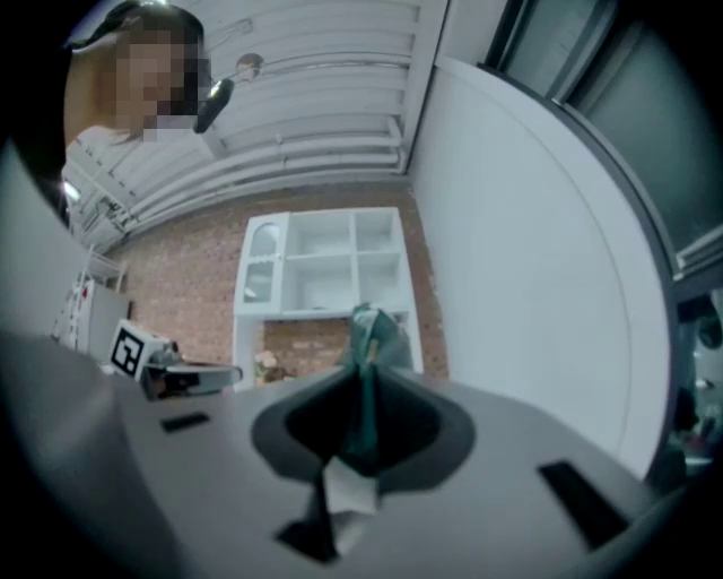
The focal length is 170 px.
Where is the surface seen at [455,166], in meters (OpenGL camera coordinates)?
(0.527, 0.690, -0.806)

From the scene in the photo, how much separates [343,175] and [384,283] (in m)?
1.13

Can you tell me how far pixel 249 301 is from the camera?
0.84 meters

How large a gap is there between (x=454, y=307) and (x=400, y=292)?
36.6cm

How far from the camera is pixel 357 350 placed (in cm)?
12.0

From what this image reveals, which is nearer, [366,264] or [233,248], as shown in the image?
[366,264]

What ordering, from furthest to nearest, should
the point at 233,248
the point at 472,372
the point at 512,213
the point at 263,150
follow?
1. the point at 233,248
2. the point at 263,150
3. the point at 472,372
4. the point at 512,213

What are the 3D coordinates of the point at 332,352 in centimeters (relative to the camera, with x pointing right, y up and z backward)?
(-21.8, -44.8, -107.6)

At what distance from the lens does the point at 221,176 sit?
115.4 cm

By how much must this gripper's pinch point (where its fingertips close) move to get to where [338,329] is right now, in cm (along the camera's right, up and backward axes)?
(-17.7, -24.9, -101.3)

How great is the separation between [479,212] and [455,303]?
552mm

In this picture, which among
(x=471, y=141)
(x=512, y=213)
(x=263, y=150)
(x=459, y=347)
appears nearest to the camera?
(x=512, y=213)

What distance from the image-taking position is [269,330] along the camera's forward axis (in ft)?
3.59

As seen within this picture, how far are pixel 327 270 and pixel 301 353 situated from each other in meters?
0.59

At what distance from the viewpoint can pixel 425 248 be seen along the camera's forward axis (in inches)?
52.40

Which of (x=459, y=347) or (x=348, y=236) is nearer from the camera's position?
(x=459, y=347)

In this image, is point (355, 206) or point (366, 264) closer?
point (366, 264)

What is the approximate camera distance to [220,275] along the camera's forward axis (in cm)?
118.8

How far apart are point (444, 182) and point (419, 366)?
1131 millimetres

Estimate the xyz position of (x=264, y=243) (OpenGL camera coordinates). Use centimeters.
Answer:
(-62.2, 25.5, -94.7)

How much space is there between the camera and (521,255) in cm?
49.2

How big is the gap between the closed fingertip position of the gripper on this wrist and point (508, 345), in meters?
0.78

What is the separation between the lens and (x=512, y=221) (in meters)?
0.51

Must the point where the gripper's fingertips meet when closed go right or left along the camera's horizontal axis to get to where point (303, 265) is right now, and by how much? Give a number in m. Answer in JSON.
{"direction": "left", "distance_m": 0.383}

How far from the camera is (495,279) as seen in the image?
0.65 metres

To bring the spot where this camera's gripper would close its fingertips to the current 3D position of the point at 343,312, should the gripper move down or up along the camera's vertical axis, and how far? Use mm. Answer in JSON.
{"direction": "down", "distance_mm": 92}

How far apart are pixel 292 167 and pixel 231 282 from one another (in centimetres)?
109.1
